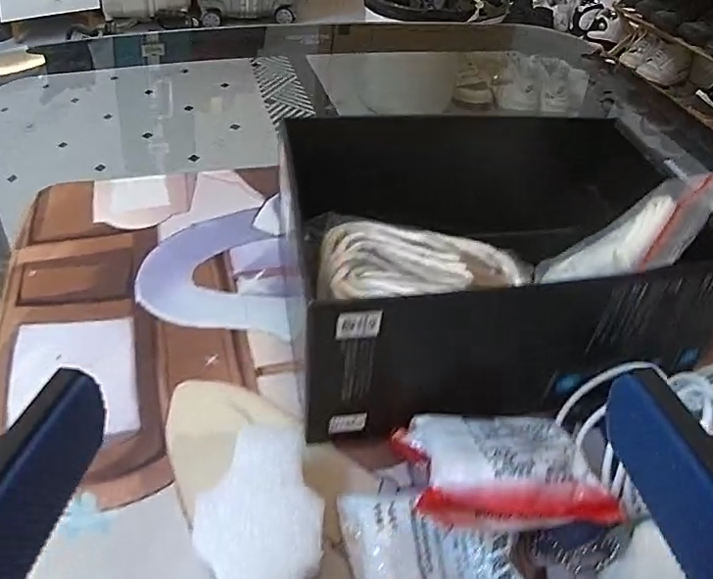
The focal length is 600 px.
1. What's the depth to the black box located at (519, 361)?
207 millimeters
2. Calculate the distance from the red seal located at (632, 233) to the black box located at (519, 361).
66 millimeters
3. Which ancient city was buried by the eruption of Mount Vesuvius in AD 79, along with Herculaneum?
Pompeii
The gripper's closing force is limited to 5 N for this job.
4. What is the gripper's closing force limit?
5 N
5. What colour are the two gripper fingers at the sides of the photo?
Dark blue and black
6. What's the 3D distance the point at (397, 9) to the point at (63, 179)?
958 millimeters
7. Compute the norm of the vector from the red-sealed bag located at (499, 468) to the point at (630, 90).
497 millimeters
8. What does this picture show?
An open box holding a bundled pale cord and a clear plastic bag sits on a glossy table with a printed mat, with small packets in front of it and shoes in the background.
